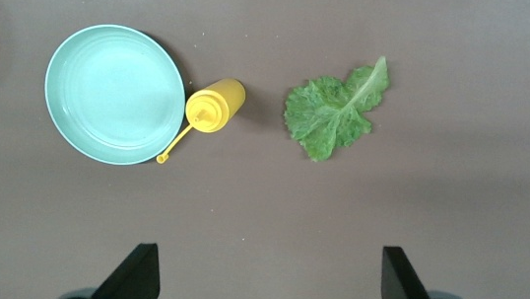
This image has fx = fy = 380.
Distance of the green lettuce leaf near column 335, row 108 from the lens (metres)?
about 0.534 m
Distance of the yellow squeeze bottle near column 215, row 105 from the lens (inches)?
about 15.9 in
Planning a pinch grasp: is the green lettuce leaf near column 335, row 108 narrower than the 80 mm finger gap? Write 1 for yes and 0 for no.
0
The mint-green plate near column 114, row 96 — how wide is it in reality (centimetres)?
about 19.7 cm
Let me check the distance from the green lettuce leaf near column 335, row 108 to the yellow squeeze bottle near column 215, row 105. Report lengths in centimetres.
about 19.0 cm
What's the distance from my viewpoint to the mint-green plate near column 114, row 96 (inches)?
about 21.7 in
